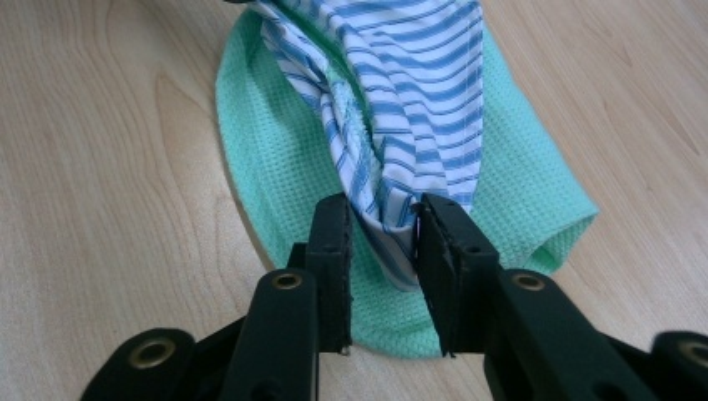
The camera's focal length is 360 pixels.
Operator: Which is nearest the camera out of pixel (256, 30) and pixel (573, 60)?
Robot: Pixel (256, 30).
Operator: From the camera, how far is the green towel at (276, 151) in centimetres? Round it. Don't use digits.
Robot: Fourteen centimetres.
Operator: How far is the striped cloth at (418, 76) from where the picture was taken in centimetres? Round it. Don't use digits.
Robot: Thirteen centimetres.
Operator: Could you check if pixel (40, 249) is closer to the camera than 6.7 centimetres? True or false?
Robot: False.
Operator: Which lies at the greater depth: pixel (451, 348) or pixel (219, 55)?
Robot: Pixel (219, 55).
